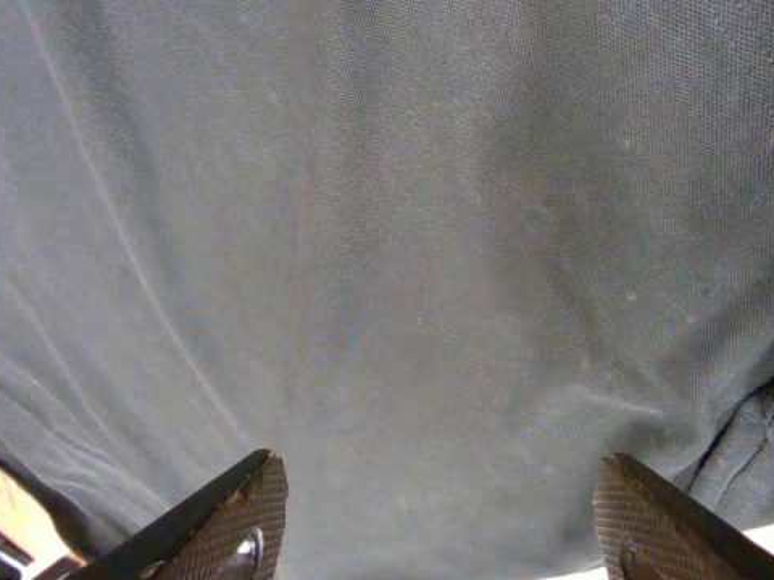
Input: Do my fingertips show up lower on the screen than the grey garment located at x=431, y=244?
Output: yes
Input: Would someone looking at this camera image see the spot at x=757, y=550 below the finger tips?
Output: yes
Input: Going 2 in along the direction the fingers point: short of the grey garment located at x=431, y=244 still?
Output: yes
